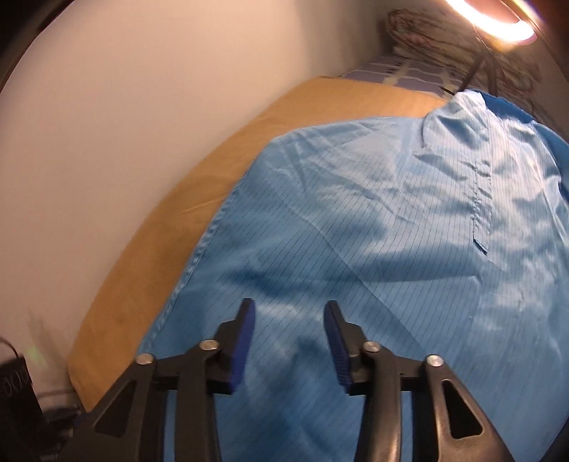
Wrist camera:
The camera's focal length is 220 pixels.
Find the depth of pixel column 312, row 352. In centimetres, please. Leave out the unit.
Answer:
12
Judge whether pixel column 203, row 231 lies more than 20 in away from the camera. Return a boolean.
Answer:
False
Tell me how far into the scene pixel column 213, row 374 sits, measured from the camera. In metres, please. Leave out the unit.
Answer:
0.07
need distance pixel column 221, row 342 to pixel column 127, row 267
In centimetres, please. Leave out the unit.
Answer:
20
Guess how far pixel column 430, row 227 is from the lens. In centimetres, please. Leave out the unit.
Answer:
15
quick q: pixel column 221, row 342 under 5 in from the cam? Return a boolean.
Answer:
True
